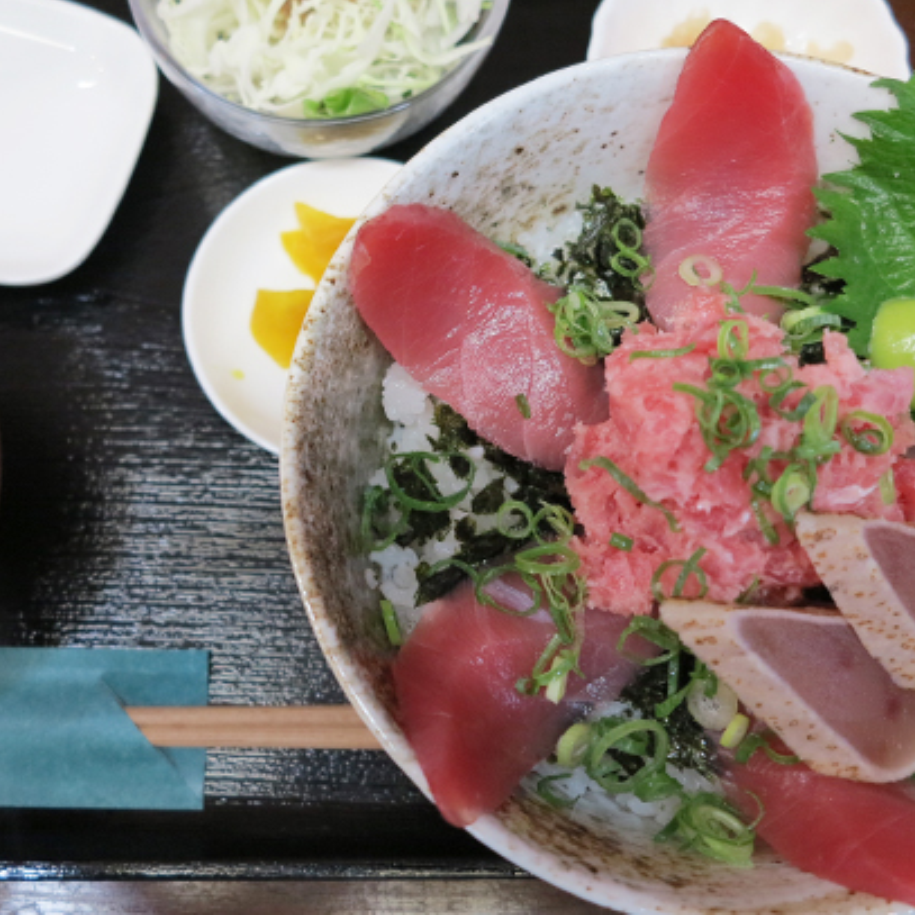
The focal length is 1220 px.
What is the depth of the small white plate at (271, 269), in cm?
34.6
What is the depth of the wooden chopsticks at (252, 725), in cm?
28.6
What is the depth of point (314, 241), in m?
0.349
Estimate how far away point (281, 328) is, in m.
0.342
